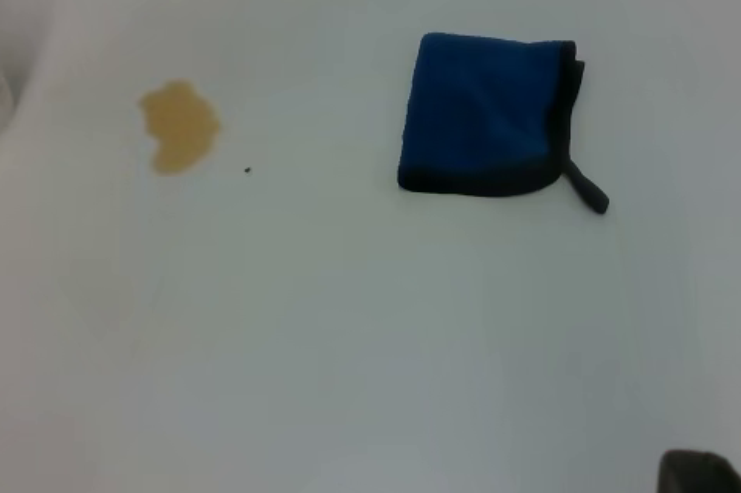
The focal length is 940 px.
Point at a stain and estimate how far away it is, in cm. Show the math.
Location: (180, 120)
Edges: (147, 132), (215, 118)
Span in the image = sqrt((215 - 147)^2 + (132 - 118)^2) = 69 px
True span: about 4.4 cm
Distance = focal length * true span / span in the image = 940 * 4.4 / 69 = 59.9 cm
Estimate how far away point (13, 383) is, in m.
0.521
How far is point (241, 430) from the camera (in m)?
0.501
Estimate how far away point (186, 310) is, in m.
0.542
